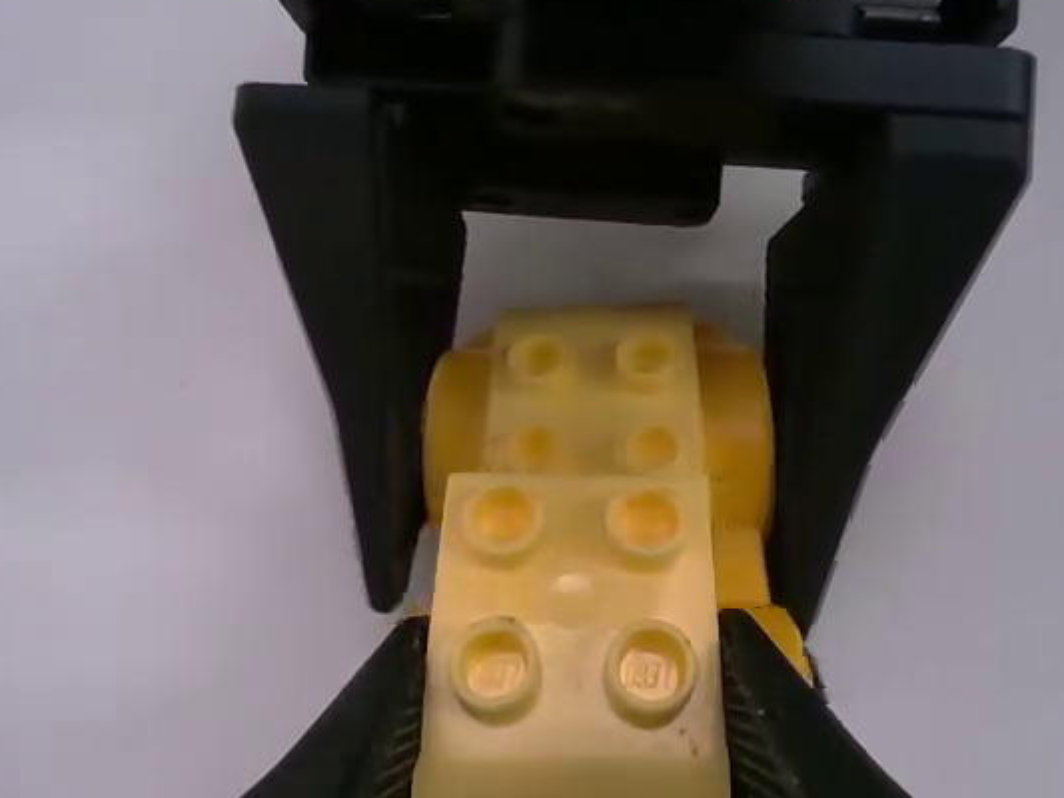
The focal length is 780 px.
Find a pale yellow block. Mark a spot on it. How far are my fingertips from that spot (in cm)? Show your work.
Where the fingertips would meet: pixel (584, 659), depth ≈ 9.5 cm
Pale yellow block: pixel (573, 683), depth ≈ 8.0 cm
Forward = object depth − fingertip depth = 8.0 − 9.5 = -1.5 cm
Right of the fingertips ≈ -0.1 cm
Down from the fingertips ≈ -0.3 cm
Distance = √(forward² + right² + down²) = √((-1.5)² + (-0.1)² + (-0.3)²) = 1.5 cm
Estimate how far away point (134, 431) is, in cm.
16.4
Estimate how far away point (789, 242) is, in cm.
12.7
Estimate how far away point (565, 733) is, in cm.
7.7
